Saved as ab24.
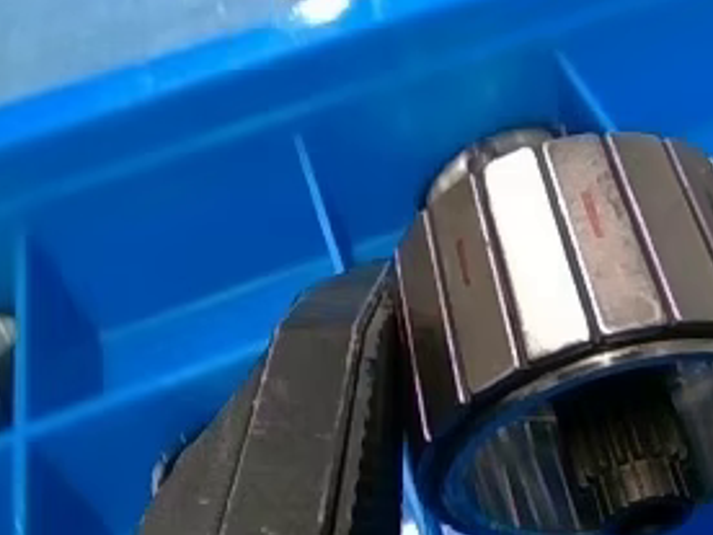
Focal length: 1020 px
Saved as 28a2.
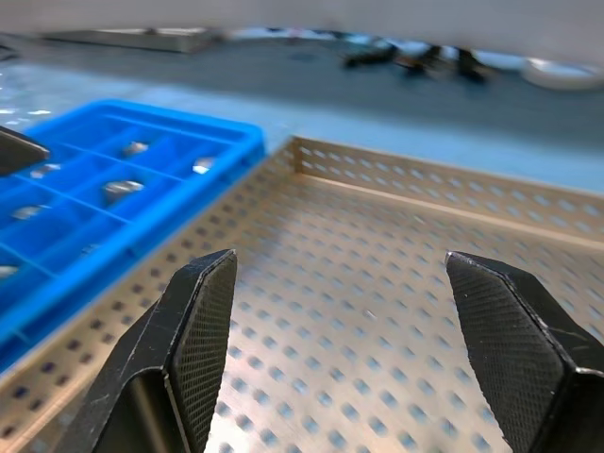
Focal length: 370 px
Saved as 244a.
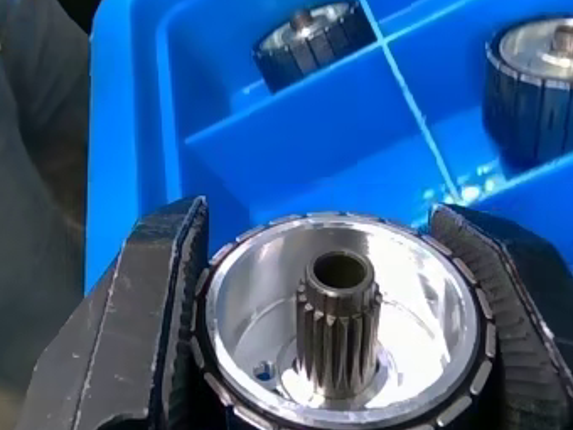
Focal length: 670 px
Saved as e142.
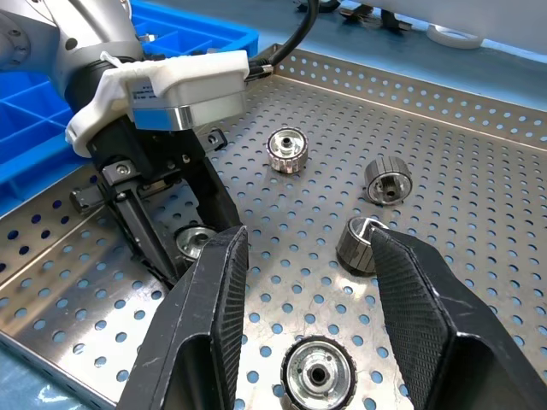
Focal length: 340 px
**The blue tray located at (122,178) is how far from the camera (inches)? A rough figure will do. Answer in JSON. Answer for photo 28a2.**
{"estimate_in": 13}

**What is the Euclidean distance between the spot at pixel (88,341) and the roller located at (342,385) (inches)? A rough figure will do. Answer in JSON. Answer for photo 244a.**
{"estimate_in": 1}

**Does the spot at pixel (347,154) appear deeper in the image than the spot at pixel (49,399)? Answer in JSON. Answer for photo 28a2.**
{"estimate": true}

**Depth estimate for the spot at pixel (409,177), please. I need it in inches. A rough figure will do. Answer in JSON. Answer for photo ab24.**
{"estimate_in": 8}

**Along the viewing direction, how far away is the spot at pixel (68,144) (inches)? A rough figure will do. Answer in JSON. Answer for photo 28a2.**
{"estimate_in": 15}

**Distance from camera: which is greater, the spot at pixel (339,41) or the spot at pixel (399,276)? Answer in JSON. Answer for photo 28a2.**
{"estimate": "spot at pixel (339,41)"}

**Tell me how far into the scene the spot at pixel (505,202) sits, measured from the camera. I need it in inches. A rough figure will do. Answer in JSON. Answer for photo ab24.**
{"estimate_in": 3}

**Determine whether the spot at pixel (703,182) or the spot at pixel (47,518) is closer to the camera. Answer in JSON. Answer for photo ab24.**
{"estimate": "spot at pixel (703,182)"}

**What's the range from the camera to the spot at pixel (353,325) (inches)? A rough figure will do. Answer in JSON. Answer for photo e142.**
{"estimate_in": 8}

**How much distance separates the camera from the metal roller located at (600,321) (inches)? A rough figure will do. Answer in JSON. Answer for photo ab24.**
{"estimate_in": 3}

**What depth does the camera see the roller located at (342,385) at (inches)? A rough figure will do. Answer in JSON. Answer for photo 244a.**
{"estimate_in": 3}

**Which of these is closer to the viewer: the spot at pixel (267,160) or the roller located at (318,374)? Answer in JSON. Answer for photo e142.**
{"estimate": "roller located at (318,374)"}

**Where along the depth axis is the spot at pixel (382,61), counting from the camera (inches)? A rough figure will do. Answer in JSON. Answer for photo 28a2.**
{"estimate_in": 24}

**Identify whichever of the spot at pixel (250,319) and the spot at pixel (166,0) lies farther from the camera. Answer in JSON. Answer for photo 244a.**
{"estimate": "spot at pixel (166,0)"}

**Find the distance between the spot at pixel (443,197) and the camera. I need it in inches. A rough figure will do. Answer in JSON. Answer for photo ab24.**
{"estimate_in": 4}

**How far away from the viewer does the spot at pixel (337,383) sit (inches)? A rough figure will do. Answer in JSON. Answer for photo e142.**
{"estimate_in": 6}

